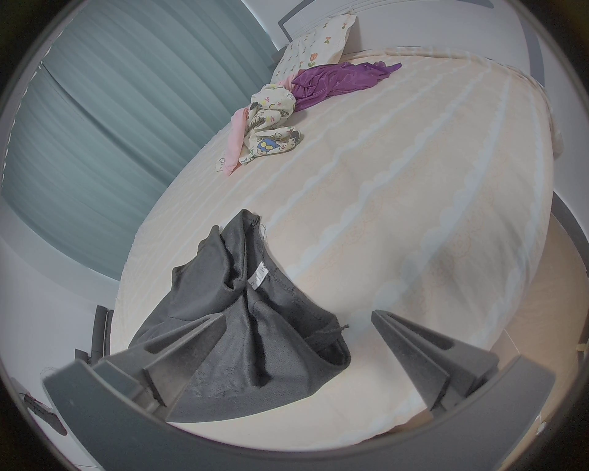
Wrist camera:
Query: Say which is more distant from the camera: the point at [175, 162] or the point at [304, 310].
Result: point at [175, 162]
Query: Say how far the point at [309, 189] is from the point at [417, 211]. Answer in inches. Leave out the unit.
Result: 4.9
Query: Report the point-to-point distance between the point at [381, 233] and the point at [304, 310]. Answer in inches. Leave out the unit.
Result: 3.6
Query: Depth estimate for the point at [417, 211], please. Answer in inches. Leave out the unit.
Result: 4.6
Query: From where this photo was taken, how far away is the point at [433, 310] (inches)? Leave out the unit.
Result: 3.2
Query: What's the camera's distance to the point at [381, 233] (inches)? Leave out the unit.
Result: 4.9
Query: Tell me the distance between the camera and the point at [309, 189]. Answer in inches. Leave out the unit.
Result: 7.7
